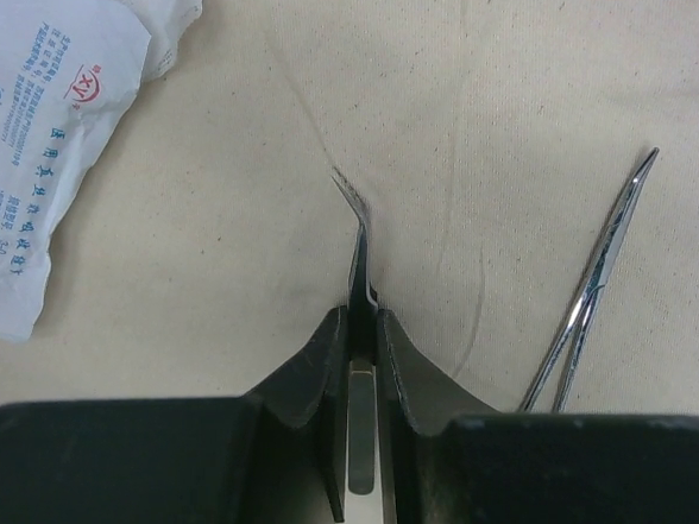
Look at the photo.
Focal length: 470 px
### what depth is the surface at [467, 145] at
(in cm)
12.9

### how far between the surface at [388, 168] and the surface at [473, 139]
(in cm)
2.5

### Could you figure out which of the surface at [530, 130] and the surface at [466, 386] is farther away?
surface at [530, 130]

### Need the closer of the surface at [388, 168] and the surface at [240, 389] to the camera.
surface at [388, 168]

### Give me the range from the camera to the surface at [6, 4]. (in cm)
12.1

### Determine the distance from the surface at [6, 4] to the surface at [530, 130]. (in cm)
13.9

